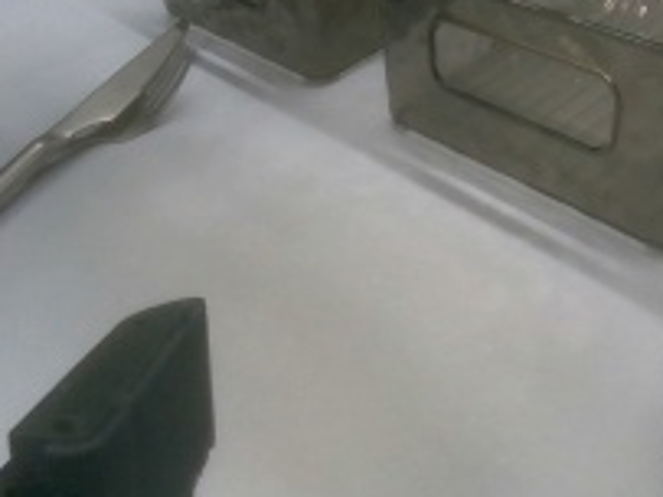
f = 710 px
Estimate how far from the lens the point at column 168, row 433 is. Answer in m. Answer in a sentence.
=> The estimated depth of the point at column 168, row 433 from the camera is 0.082 m.
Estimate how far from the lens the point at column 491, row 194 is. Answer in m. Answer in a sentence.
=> The estimated depth of the point at column 491, row 194 from the camera is 0.286 m.
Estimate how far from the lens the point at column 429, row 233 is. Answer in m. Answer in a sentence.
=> The estimated depth of the point at column 429, row 233 from the camera is 0.275 m.
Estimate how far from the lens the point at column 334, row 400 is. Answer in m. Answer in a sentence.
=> The estimated depth of the point at column 334, row 400 from the camera is 0.224 m.
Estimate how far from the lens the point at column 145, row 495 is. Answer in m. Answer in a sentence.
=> The estimated depth of the point at column 145, row 495 from the camera is 0.076 m.
